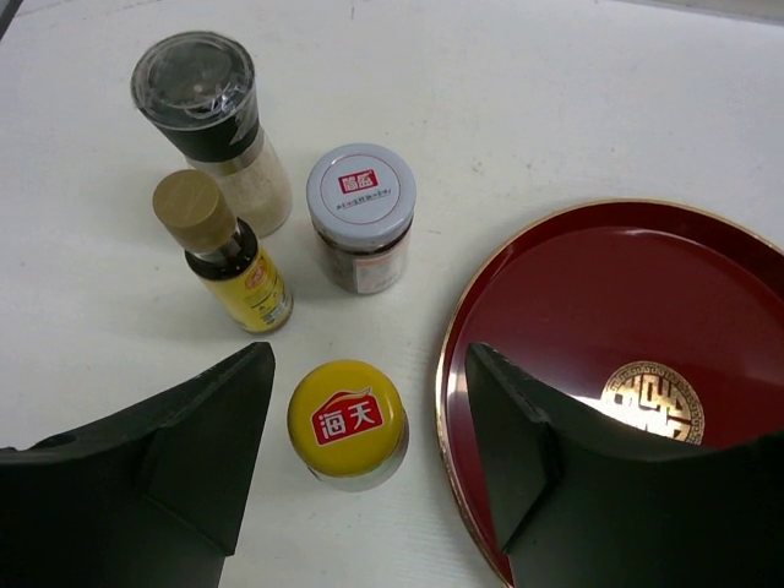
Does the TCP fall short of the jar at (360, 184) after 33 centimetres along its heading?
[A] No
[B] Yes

A

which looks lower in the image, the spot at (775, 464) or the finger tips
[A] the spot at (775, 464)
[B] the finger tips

A

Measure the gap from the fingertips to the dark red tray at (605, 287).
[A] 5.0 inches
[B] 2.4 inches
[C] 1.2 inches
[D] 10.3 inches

D

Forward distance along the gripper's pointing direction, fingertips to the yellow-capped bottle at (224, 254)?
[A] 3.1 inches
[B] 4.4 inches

A

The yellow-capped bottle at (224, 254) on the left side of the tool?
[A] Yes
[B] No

A

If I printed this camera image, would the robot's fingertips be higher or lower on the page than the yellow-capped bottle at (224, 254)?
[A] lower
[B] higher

A

